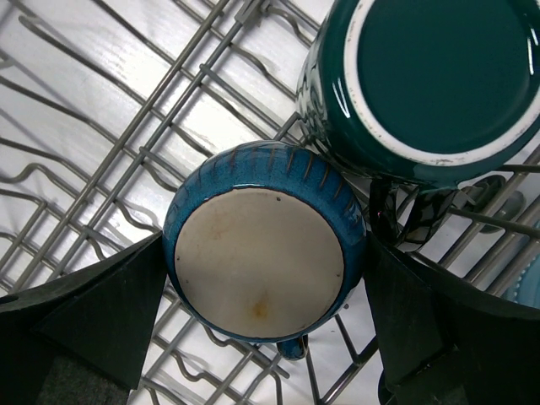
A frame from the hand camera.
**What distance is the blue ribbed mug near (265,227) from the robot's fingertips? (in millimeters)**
39 millimeters

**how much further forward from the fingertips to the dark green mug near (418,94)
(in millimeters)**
12 millimeters

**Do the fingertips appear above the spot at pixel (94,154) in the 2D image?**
No

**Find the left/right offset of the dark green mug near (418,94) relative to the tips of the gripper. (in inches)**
Right by 2.0 inches

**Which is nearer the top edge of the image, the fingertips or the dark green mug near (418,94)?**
The dark green mug near (418,94)

